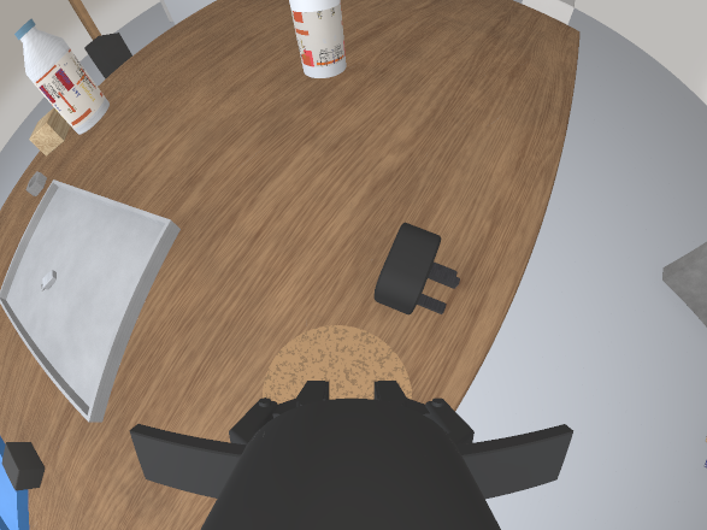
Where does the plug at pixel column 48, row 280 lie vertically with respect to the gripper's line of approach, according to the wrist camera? Seen from the wrist camera, the plug at pixel column 48, row 280 sits off the gripper axis vertically, at 4.3 centimeters up.
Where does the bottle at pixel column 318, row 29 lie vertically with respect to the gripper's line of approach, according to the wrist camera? Seen from the wrist camera, the bottle at pixel column 318, row 29 sits off the gripper axis vertically, at 27.1 centimeters up.
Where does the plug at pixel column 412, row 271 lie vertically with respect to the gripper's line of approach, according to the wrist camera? Seen from the wrist camera, the plug at pixel column 412, row 271 sits off the gripper axis vertically, at 5.3 centimeters up.
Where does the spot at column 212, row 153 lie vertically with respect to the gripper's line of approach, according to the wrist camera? Seen from the wrist camera, the spot at column 212, row 153 sits off the gripper axis vertically, at 15.6 centimeters up.
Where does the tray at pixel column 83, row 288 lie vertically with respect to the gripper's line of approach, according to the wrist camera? Seen from the wrist camera, the tray at pixel column 83, row 288 sits off the gripper axis vertically, at 3.6 centimeters up.
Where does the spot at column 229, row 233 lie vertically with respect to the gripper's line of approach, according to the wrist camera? Seen from the wrist camera, the spot at column 229, row 233 sits off the gripper axis vertically, at 7.9 centimeters up.
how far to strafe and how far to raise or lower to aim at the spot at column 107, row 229 Depth aside, aligning with the spot at column 107, row 229 needs a move of 22.8 centimeters left and 9.0 centimeters up.
